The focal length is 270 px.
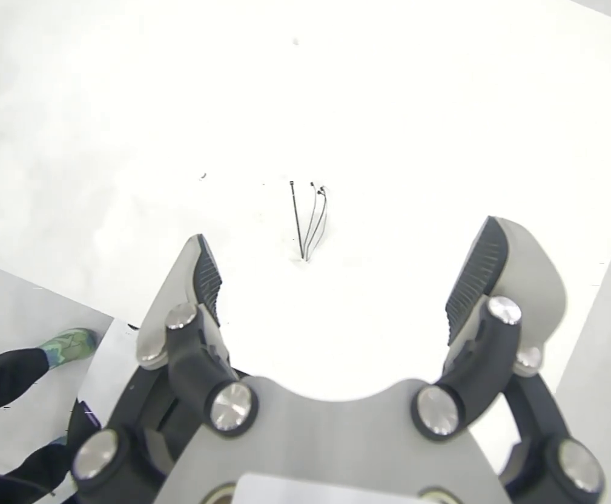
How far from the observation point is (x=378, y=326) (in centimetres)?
35.6

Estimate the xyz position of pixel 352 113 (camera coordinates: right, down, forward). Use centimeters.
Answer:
(6.2, -18.0, 32.3)

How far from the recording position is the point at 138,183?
370mm

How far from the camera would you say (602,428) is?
0.467 metres

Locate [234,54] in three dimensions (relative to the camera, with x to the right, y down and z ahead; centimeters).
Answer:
(-9.1, -25.8, 33.2)

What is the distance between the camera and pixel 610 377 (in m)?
0.445

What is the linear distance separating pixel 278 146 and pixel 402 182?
167 mm

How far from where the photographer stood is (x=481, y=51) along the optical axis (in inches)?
11.45

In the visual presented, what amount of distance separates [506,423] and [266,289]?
0.352m

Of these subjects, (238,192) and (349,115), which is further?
(238,192)

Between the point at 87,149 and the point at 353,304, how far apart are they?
0.399 m

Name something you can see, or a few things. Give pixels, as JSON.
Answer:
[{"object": "zip ties", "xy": [297, 218]}]

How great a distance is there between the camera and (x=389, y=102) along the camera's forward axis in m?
0.315

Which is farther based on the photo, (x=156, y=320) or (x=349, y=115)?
(x=349, y=115)

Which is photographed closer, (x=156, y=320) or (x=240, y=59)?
(x=156, y=320)

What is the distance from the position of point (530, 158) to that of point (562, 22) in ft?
0.592

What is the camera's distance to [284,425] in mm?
61

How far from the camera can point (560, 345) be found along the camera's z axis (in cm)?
32.7
